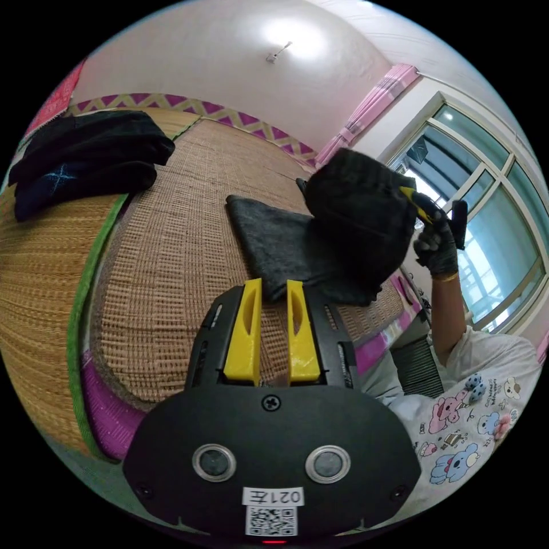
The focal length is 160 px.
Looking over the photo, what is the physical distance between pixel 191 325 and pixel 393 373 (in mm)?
1050

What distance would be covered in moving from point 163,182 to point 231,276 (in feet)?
1.10

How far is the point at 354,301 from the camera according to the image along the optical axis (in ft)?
1.42

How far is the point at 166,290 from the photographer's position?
20.6cm

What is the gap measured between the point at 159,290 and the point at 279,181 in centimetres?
80.4

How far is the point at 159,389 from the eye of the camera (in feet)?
0.43

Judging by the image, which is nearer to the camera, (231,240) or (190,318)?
(190,318)

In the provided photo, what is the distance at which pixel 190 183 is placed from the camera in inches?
14.72

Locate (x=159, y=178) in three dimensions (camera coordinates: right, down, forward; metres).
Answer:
(-0.318, -0.274, 0.316)

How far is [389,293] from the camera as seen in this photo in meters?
0.71

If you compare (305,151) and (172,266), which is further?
(305,151)

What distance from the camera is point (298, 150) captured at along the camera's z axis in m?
1.99

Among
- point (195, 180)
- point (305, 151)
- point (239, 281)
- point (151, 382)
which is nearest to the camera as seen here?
point (151, 382)

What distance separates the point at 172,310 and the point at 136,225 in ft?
0.62

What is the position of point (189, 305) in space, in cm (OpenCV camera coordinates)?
(-12.8, 3.8, 21.4)

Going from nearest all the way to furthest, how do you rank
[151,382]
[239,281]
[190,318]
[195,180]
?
[151,382], [190,318], [239,281], [195,180]

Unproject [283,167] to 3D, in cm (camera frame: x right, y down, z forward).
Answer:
(4.9, -84.6, 104.1)

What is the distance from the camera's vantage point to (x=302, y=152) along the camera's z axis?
2.03m

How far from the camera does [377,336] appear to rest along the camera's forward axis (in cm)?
43.9

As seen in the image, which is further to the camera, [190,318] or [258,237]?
[258,237]

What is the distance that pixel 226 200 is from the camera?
1.312 ft

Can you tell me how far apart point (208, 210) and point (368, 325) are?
0.55 meters

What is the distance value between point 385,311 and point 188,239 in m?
0.71
